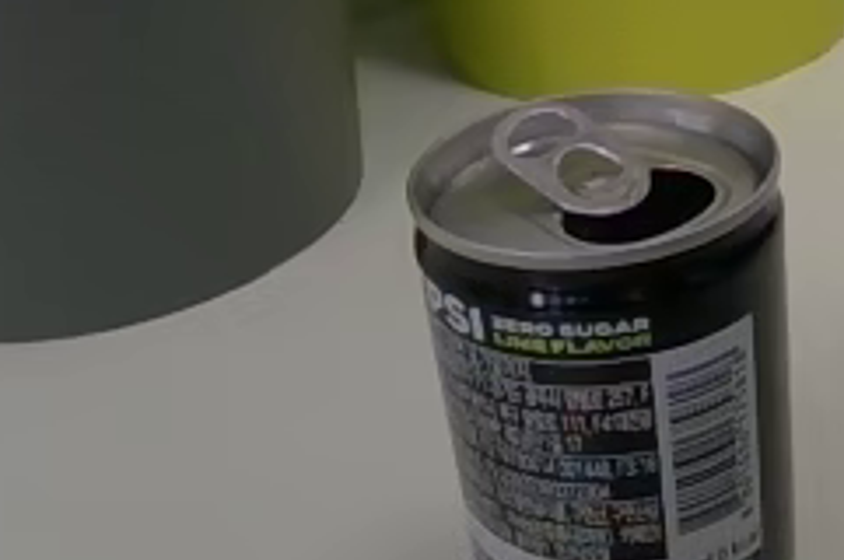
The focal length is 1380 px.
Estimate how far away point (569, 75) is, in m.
0.472
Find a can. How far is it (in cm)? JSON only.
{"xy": [611, 351], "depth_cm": 17.7}
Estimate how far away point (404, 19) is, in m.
0.577
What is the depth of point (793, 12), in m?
0.474
